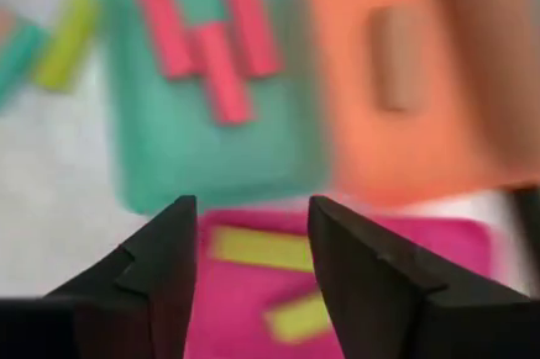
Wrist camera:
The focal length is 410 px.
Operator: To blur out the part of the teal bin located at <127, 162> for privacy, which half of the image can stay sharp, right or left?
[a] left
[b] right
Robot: b
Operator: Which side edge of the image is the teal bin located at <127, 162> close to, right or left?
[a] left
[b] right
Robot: a
